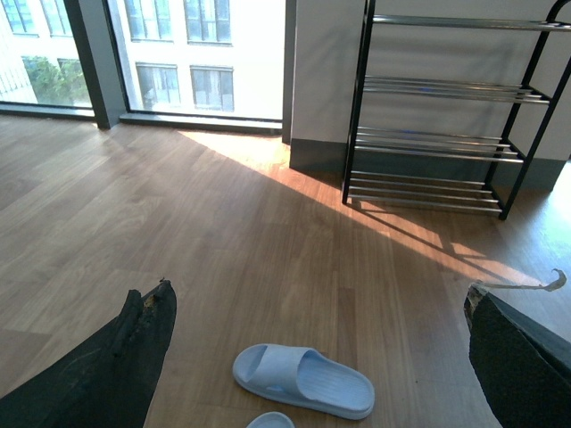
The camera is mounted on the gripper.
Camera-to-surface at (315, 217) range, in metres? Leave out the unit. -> 1.031
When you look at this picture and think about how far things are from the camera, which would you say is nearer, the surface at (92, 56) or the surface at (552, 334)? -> surface at (552, 334)
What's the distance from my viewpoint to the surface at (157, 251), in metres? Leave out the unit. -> 0.878
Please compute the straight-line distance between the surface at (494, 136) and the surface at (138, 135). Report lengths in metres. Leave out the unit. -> 1.435
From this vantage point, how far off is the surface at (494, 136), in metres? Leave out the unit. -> 1.242
